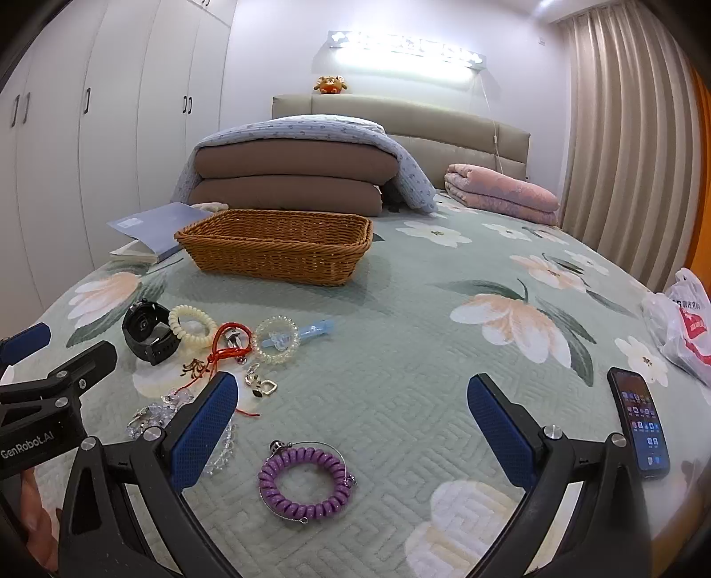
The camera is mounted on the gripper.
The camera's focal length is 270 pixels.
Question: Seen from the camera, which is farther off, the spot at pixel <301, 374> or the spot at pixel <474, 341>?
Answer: the spot at pixel <474, 341>

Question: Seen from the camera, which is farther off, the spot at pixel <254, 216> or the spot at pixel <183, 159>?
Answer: the spot at pixel <183, 159>

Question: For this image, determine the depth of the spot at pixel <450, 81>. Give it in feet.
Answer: 4.8 ft

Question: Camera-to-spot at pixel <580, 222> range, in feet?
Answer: 4.8 ft

